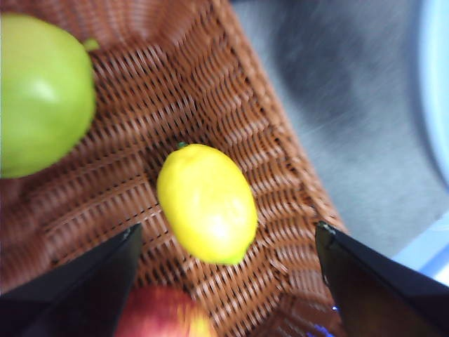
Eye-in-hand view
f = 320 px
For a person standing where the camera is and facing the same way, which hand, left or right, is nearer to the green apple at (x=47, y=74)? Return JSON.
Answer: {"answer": "left"}
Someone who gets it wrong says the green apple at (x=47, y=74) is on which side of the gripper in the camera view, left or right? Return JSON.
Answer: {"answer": "right"}
